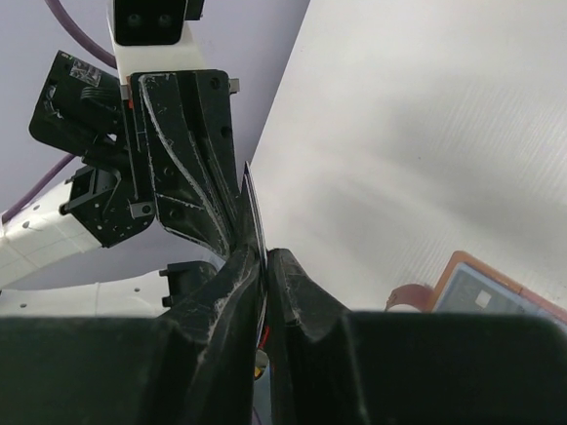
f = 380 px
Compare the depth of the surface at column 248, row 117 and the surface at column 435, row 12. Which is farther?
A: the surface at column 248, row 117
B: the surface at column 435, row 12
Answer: A
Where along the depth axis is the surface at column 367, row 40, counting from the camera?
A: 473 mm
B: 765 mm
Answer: A
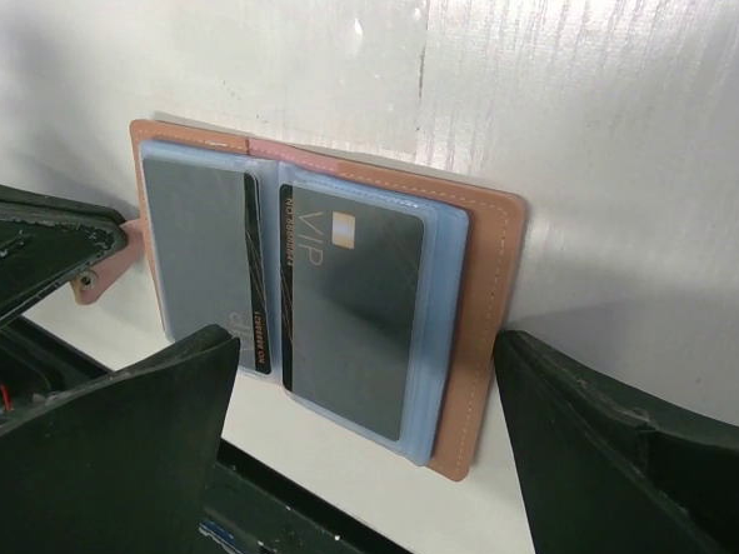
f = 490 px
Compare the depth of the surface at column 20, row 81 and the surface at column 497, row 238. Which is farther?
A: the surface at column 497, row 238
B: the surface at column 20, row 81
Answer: B
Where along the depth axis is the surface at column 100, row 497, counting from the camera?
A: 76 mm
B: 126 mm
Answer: A
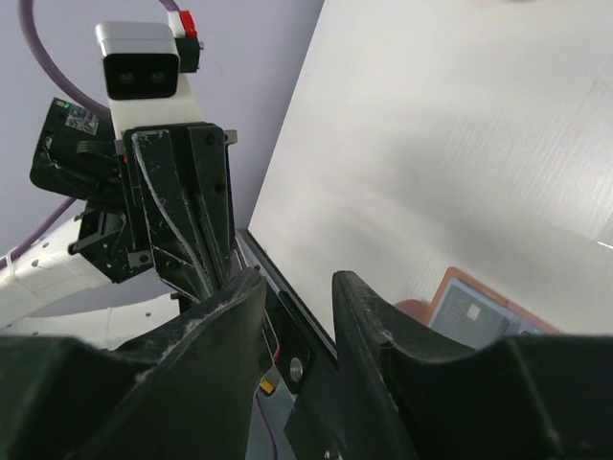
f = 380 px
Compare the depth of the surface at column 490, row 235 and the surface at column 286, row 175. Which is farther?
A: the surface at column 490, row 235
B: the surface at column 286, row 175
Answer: B
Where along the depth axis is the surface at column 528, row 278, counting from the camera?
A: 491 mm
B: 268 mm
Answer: B
